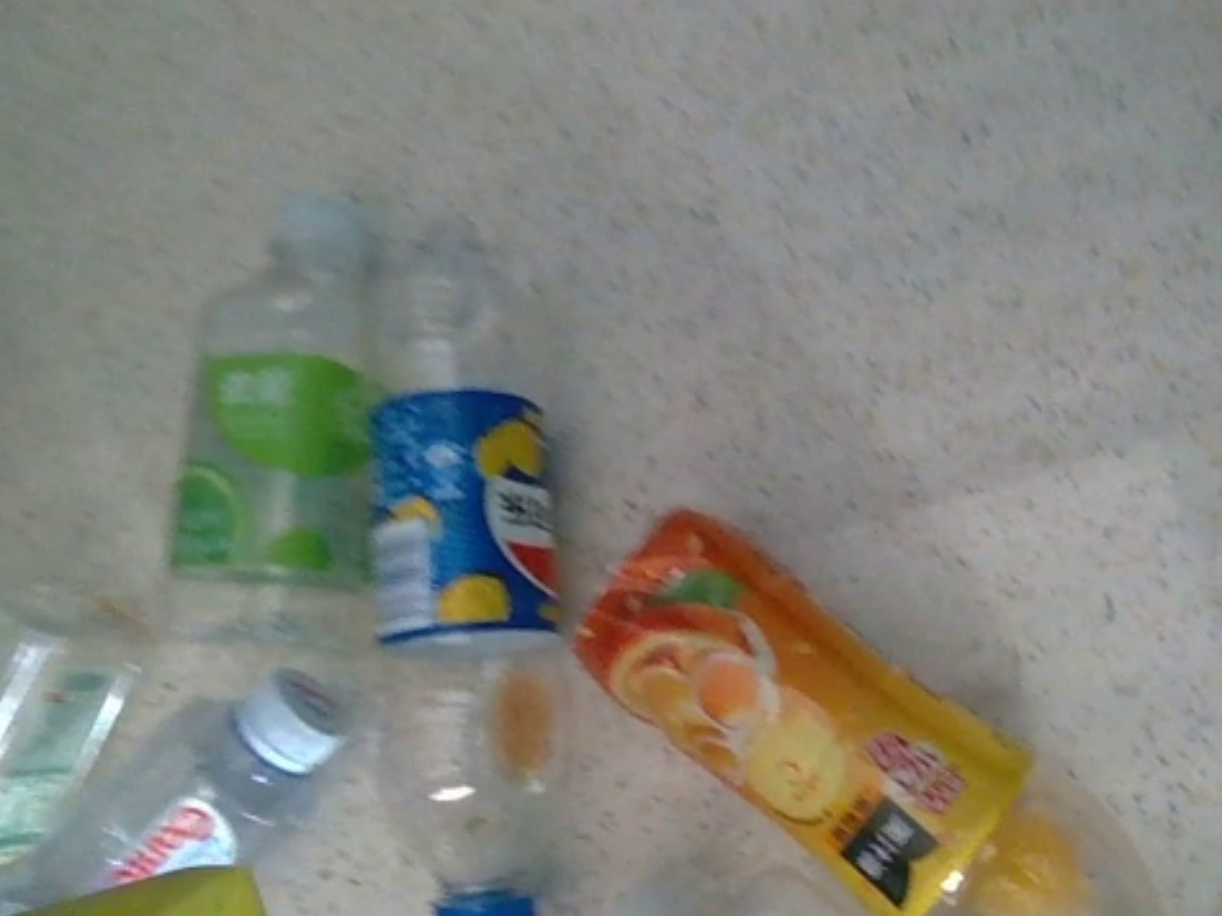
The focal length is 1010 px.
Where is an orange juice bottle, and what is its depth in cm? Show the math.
Location: (1009, 888)
Edges: (861, 904), (992, 734)
Apparent size = sqrt((992 - 861)**2 + (904 - 734)**2) = 215 px
True size ~ 5.6 cm
Depth = focal length * true size / apparent size = 1010 * 5.6 / 215 = 26.3 cm
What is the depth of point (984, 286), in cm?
34.0
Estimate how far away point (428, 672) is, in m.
0.303
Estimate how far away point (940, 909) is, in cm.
25.2
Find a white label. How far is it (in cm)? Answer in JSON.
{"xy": [191, 837], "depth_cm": 31.0}
